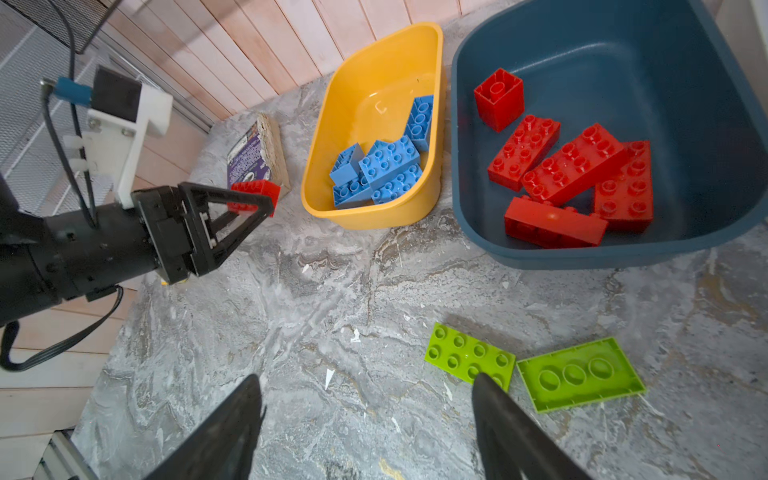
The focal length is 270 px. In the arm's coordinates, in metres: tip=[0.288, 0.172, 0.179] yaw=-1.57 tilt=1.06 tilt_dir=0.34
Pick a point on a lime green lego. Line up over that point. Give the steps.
Lime green lego: pixel (585, 374)
Going straight down, the gripper lands at: (464, 389)
Gap right in the image ≈ 0.083 m
Gap up in the image ≈ 0.007 m
Image right, in the arm's axes = (cos(yaw), sin(yaw)) = (cos(-1.57), sin(-1.57)) = (0.001, -1.000)
Image up, in the arm's axes = (-sin(yaw), cos(yaw)) = (1.000, 0.001)
Move = gap right × image right + gap up × image up = 0.083 × (0.001, -1.000) + 0.007 × (1.000, 0.001) = (0.007, -0.083) m
New position = tip + move = (0.288, 0.172) + (0.007, -0.083) = (0.295, 0.089) m
Length of the move = √(0.007² + (-0.083)²) = 0.083 m
Already lined up (within 0.02 m)? 0.083 ≥ 0.02, so no
